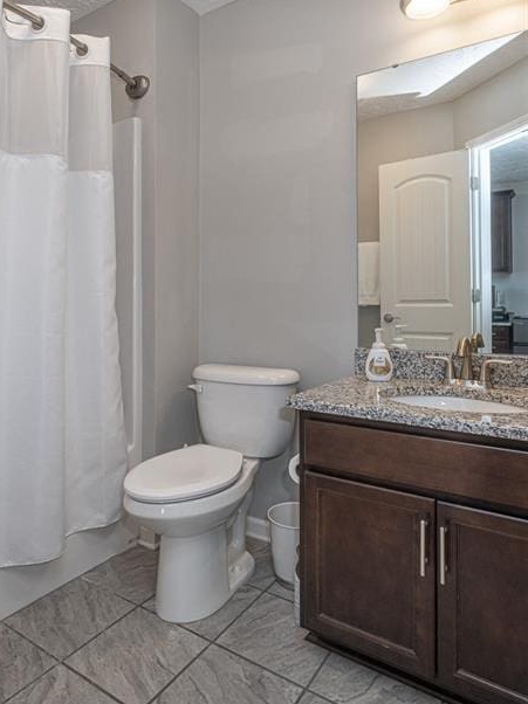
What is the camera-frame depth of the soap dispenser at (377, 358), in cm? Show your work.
Edge pixels: (379, 327), (378, 382)
Real span across the view ≈ 19.2 cm
Span in pixels = √((379 − 378)² + (382 − 327)²) = 55 px
Focal length ≈ 480 px
Depth = focal length × real span ÷ span in pixels = 480 × 19.2 ÷ 55 = 167.6 cm
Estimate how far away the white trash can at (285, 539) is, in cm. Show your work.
Edge pixels: (283, 502), (282, 583)
Real span across the view ≈ 30.2 cm
Span in pixels = √((283 − 282)² + (583 − 502)²) = 81 px
Depth = focal length × real span ÷ span in pixels = 480 × 30.2 ÷ 81 = 179.0 cm
